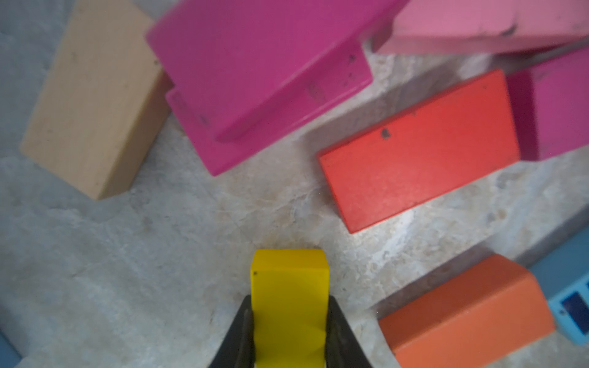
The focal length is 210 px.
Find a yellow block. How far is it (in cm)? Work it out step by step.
Position in the image: (289, 272)
Endpoints: (252, 308), (327, 308)
Apparent size = 327 - 252 = 75 px
True size ≈ 2.9 cm
Distance from the camera = focal length * true size / apparent size = 210 * 2.9 / 75 = 8.1 cm
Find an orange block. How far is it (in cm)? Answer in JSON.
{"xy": [479, 317], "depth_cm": 8.1}
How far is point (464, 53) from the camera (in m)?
0.073
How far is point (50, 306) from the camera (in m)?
0.100
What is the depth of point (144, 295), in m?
0.098
